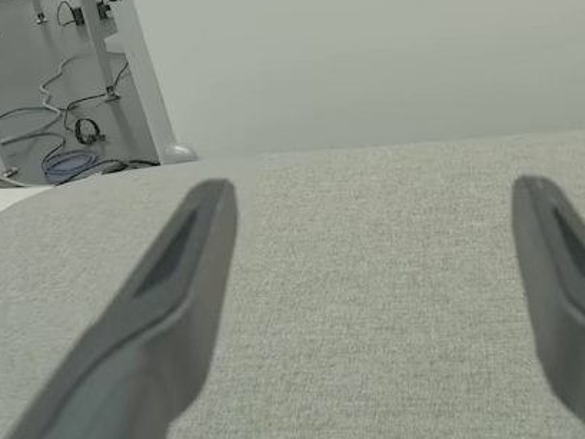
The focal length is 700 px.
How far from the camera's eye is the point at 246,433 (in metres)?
0.284

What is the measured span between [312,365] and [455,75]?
454 millimetres

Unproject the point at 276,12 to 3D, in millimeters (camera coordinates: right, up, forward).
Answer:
(-16, 211, 695)

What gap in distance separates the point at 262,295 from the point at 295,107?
1.417 ft

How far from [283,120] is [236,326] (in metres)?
0.458

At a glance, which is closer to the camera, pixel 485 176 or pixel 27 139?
pixel 485 176

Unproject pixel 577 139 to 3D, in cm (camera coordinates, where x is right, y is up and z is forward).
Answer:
(18.7, 5.2, 44.0)

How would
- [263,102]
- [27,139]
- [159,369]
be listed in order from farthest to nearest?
[27,139] → [263,102] → [159,369]

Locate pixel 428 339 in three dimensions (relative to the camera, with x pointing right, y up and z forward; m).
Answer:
(0.059, -0.052, 0.302)

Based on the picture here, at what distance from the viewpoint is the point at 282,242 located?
1.281 feet

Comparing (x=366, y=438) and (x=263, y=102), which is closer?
(x=366, y=438)

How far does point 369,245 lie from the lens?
0.369m

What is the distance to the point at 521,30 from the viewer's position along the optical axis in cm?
63.5

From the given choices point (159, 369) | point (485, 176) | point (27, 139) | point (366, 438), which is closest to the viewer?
point (159, 369)

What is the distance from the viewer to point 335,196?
0.426 m

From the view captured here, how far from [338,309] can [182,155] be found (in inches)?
21.02

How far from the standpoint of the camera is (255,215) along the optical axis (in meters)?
0.428

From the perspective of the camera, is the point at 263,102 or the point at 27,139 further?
the point at 27,139

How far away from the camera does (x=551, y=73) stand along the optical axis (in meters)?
0.650

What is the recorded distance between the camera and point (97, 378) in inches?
2.93

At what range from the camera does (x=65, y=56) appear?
2218 millimetres

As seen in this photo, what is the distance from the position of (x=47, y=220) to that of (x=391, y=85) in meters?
0.370

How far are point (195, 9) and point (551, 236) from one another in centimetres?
67.9
